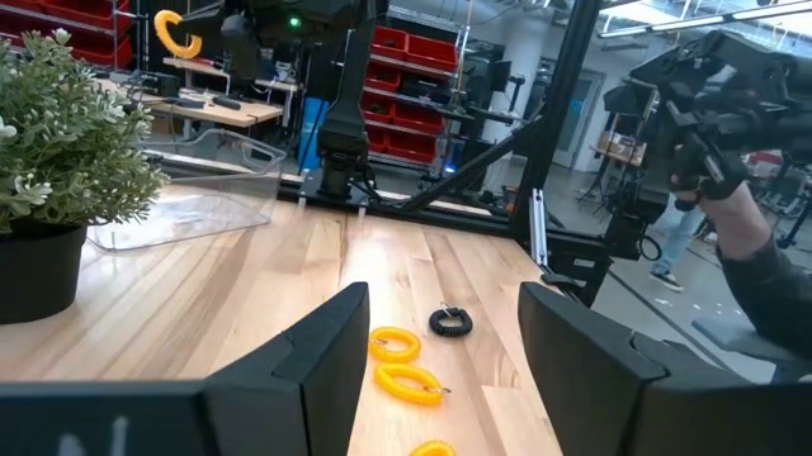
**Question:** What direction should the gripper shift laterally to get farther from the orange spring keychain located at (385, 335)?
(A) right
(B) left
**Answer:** A

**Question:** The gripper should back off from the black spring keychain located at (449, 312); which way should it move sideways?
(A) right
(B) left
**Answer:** B

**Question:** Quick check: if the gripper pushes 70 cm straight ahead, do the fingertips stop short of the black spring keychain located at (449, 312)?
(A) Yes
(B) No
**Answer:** B

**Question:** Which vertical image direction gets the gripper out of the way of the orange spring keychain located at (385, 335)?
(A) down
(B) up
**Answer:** B

